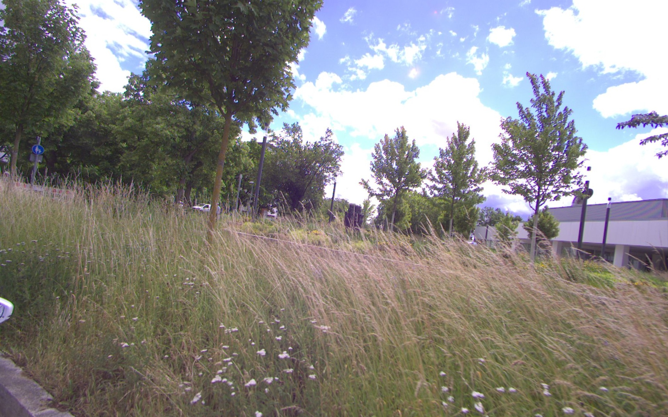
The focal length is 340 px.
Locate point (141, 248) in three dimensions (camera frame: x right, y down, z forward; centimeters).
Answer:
(-290, 45, 514)

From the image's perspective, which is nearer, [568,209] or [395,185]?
[395,185]

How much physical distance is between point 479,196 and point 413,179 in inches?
130

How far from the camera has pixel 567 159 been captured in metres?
11.1

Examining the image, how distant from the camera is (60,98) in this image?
10608mm

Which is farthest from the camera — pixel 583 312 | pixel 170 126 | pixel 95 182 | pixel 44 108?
pixel 95 182

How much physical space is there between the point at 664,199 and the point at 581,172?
40485 mm

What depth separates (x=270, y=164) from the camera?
33.4 metres

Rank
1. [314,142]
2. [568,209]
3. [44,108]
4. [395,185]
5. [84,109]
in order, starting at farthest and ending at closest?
[568,209] → [314,142] → [84,109] → [395,185] → [44,108]

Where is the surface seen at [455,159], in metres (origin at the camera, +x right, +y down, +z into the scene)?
(6.20, -2.91, 17.80)

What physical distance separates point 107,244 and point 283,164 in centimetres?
2912

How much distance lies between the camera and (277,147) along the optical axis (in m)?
36.1

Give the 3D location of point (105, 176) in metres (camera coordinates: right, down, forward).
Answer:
(-19.73, -3.44, 29.46)

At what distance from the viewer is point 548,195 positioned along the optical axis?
11438 millimetres

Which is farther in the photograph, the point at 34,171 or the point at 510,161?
the point at 34,171

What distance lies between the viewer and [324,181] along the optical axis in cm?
3447

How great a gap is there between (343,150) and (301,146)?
4528 mm

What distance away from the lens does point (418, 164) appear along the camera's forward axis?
695 inches

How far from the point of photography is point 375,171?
18804 mm

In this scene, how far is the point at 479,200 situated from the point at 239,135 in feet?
51.7

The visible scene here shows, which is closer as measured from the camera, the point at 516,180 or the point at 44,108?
the point at 44,108

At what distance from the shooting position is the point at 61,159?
92.2 ft

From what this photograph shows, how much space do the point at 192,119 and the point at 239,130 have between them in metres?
2.75
